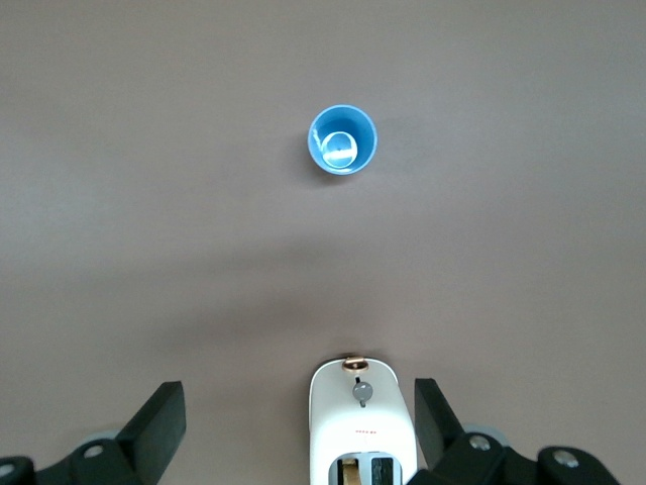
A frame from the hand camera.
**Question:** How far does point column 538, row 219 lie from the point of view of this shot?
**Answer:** I'd estimate 0.593 metres.

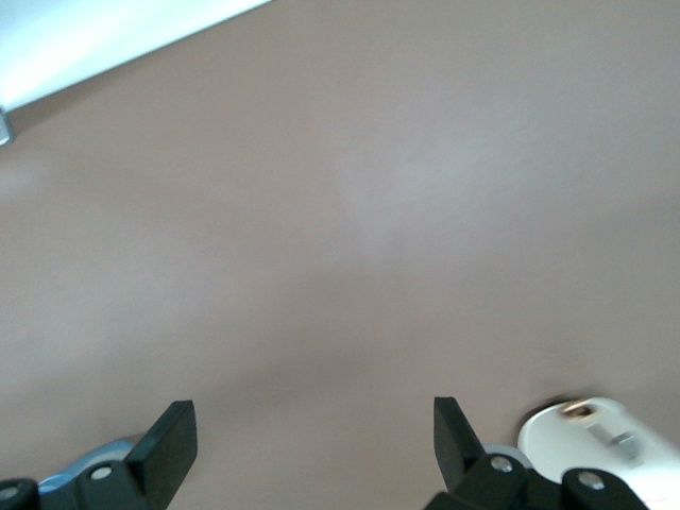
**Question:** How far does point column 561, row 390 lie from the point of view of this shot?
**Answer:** I'd estimate 0.533 metres.

